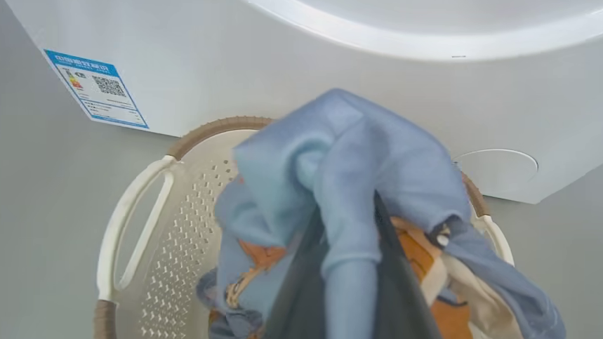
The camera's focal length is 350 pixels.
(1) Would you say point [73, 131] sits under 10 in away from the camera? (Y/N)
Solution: N
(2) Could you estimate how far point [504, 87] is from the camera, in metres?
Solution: 0.259
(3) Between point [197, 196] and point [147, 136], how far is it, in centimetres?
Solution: 16.6
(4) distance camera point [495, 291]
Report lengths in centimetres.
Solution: 10.3
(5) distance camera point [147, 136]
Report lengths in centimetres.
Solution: 46.4
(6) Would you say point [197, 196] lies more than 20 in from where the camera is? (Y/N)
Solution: N
